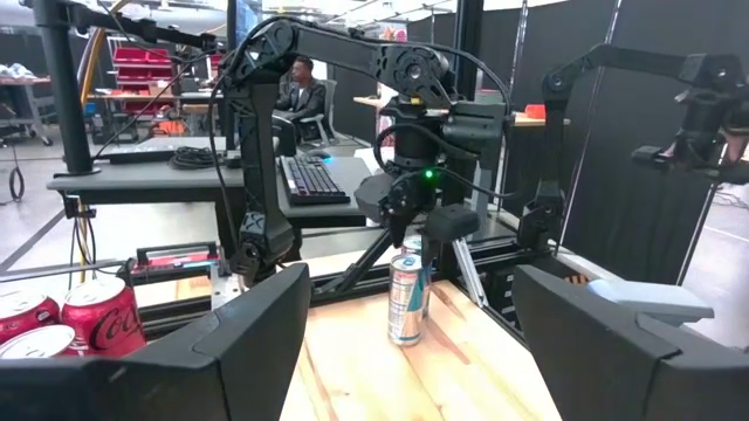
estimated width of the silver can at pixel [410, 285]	0.05 m
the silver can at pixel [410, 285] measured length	0.14 m
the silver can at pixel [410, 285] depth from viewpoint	0.55 m
